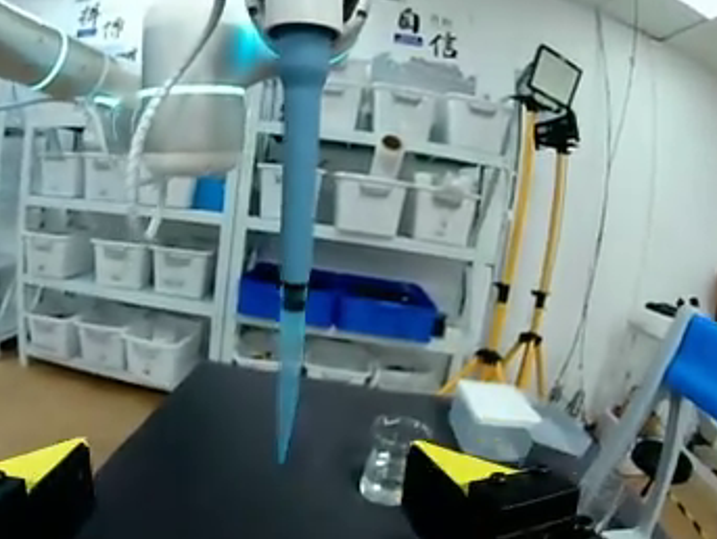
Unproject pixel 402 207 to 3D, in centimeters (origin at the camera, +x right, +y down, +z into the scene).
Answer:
(19.7, -26.8, 192.1)

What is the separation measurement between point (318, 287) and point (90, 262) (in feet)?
4.04

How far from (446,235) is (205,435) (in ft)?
5.00

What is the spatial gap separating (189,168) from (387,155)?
1.35 m

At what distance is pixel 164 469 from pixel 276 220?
1503 mm

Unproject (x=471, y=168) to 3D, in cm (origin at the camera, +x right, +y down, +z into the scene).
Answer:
(50.7, -43.8, 186.2)

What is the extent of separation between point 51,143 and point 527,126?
2588 mm

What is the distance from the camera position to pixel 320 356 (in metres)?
2.06

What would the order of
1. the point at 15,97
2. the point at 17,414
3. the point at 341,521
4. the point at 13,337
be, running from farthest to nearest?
the point at 13,337 → the point at 15,97 → the point at 17,414 → the point at 341,521

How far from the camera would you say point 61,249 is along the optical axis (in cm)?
179.0

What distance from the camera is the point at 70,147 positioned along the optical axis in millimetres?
2177

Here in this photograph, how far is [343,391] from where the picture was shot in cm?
70.6

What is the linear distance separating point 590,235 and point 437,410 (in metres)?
2.18

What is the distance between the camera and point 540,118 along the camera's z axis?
1.98 metres

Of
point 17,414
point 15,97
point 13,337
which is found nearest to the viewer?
point 17,414

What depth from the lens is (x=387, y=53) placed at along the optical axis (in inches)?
88.16

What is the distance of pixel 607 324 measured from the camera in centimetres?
247.1

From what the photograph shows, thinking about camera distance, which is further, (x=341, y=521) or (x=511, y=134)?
(x=511, y=134)

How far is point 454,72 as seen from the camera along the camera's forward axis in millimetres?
2259

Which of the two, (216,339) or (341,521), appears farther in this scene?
(216,339)

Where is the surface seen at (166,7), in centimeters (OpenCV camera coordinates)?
(-15.2, -23.4, 31.0)

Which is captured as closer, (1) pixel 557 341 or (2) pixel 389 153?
(2) pixel 389 153

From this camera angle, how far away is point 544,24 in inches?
88.07
